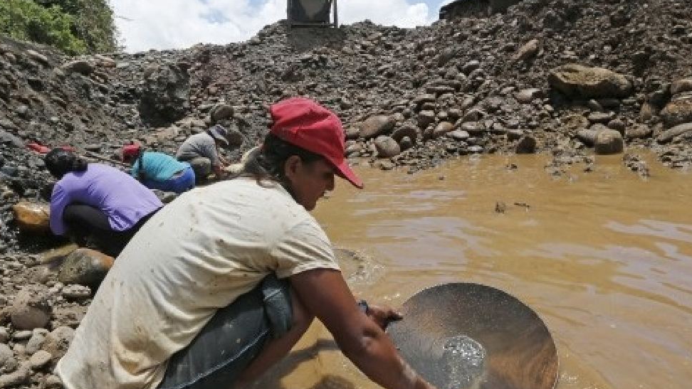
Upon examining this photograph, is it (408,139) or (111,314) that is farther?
(408,139)

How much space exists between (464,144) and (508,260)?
4064 mm

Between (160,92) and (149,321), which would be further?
(160,92)

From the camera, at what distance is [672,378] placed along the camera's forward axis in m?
2.37

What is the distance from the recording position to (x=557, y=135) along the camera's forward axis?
24.6 feet

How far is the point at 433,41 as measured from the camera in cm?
1117

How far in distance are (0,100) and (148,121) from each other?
123 inches

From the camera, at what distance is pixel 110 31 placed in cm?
1558

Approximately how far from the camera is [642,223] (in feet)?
15.2

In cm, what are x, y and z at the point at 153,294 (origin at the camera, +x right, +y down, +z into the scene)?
(-54, 28, 159)

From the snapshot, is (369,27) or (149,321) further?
(369,27)

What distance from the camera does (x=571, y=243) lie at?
4254 mm

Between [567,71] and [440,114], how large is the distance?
1825mm

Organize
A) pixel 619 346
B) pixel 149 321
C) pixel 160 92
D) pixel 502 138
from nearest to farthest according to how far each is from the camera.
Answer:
pixel 149 321, pixel 619 346, pixel 502 138, pixel 160 92

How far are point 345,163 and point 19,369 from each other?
151cm

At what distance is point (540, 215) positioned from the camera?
5013mm

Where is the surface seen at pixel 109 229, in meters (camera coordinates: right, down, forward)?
(-1.64, 0.24, 3.95)

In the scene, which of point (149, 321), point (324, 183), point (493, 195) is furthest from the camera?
point (493, 195)

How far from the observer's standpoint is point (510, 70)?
29.6 ft

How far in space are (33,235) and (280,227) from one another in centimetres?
361

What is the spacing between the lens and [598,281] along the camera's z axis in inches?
137

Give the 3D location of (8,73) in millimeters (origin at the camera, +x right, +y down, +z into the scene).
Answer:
(-4508, -1618, 7500)

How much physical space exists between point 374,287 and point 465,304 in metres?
1.00
